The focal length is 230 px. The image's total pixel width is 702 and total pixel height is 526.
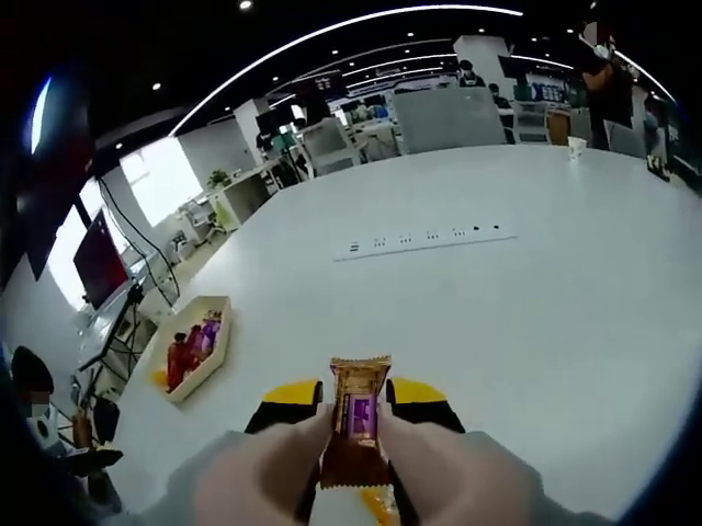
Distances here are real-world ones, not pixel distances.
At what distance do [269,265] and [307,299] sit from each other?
0.167 metres

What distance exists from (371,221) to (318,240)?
0.357 feet

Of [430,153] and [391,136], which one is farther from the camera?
[391,136]

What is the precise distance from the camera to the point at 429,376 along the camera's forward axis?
0.595 feet

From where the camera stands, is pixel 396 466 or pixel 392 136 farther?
pixel 392 136

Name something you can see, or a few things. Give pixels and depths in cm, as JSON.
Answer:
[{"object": "white counter", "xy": [528, 296], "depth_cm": 20.1}, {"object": "cream hexagonal tray", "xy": [216, 357], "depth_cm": 24.8}, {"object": "brown-and-purple wrapped candy bar", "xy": [359, 422], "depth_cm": 8.6}]

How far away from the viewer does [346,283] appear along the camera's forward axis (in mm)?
319

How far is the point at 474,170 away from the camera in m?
0.511

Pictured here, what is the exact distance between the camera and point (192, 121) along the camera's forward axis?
357.0 centimetres

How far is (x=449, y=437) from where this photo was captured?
5.1 centimetres

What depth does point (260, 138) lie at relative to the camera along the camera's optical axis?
360.7cm

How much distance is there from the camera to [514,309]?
0.644 feet

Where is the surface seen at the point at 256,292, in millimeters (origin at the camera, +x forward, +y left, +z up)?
(378, 172, -36)

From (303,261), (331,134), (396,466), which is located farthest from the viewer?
(331,134)

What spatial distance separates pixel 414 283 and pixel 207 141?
20.651 feet

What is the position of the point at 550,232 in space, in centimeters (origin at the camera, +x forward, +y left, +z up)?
(25.4, -29.4, 5.8)

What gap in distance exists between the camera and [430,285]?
26.6 cm

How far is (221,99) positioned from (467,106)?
558.4cm
